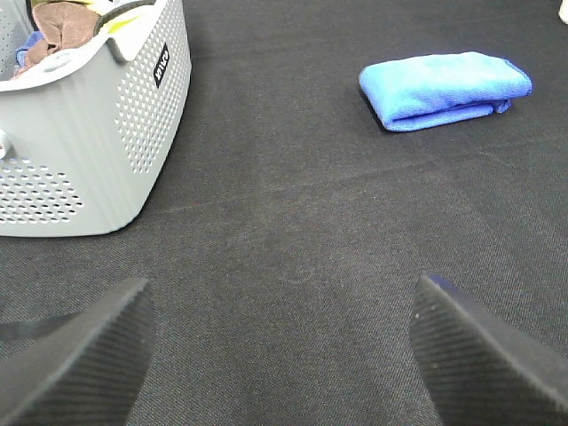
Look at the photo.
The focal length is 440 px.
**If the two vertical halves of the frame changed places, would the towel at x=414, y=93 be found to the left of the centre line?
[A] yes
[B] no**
[A]

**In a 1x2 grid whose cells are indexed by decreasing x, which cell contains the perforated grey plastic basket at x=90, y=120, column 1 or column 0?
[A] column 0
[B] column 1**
[B]

